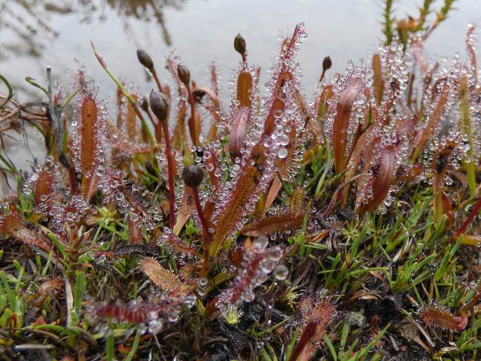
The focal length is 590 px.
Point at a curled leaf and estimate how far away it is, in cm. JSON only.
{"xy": [159, 274], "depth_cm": 14.7}
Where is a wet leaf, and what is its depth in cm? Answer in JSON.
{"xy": [343, 122], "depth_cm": 17.1}
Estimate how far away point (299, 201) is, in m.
0.169
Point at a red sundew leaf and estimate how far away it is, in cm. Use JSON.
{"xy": [239, 197], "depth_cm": 14.4}
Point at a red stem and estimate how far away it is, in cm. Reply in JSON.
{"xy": [170, 173], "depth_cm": 16.0}
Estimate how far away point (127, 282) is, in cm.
16.0
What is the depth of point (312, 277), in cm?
16.5
